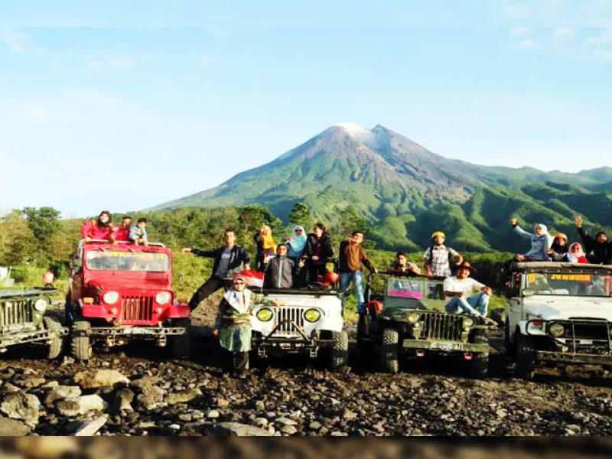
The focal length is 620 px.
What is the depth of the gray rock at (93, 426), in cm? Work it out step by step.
Edge pixels: (73, 434), (108, 418)
Physical span ≈ 36.3 cm
Apparent span = √((108 − 73)² + (434 − 418)²) = 38 px
Distance = focal length × physical span / apparent span = 620 × 36.3 / 38 = 592.3 cm
